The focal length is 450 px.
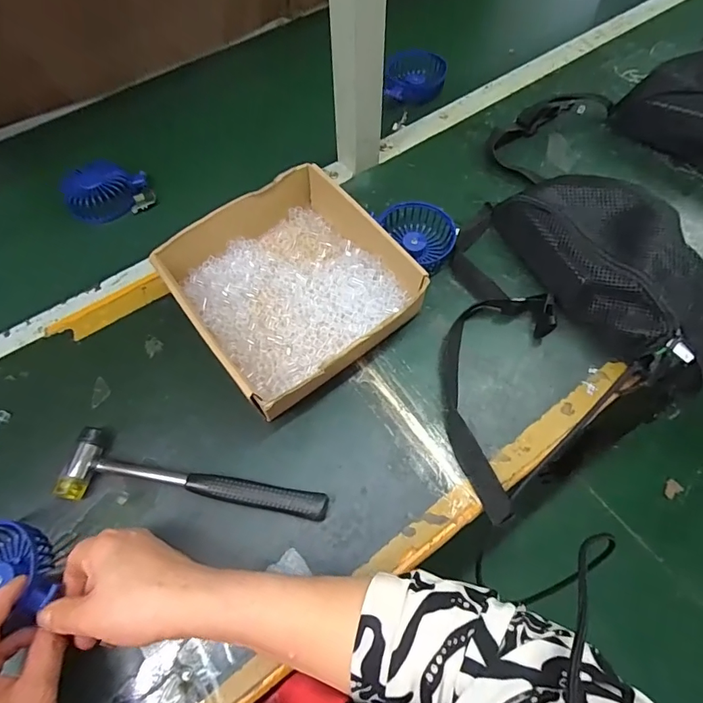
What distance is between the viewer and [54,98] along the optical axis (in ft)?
2.128

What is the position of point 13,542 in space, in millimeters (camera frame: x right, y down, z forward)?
(-289, 163, 385)

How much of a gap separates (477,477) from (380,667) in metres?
0.185

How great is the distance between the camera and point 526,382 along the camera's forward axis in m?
0.462

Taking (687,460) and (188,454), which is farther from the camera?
(687,460)

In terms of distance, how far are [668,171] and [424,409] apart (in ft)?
1.495

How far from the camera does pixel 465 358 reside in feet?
1.542

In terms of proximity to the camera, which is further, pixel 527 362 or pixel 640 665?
pixel 640 665

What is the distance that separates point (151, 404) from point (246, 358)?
0.103 metres

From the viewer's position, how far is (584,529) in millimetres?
1032

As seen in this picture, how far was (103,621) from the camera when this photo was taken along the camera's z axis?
11.82 inches

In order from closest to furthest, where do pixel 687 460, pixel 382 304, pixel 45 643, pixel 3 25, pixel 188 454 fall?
1. pixel 45 643
2. pixel 188 454
3. pixel 382 304
4. pixel 3 25
5. pixel 687 460

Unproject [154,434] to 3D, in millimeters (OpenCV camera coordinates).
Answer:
(-188, 79, 429)

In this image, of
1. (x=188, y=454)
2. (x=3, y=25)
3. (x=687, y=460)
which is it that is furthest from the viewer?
(x=687, y=460)

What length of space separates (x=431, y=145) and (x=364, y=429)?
399mm

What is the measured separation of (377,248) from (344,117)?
6.64 inches

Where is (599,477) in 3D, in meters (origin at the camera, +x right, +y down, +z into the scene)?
(0.586, 0.298, 1.064)

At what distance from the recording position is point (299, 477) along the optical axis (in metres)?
0.416

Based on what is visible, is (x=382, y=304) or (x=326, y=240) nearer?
(x=382, y=304)

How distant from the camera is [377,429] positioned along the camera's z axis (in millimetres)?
441

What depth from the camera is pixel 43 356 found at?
465 mm

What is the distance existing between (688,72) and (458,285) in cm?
42.8

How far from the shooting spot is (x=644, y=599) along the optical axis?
0.950m
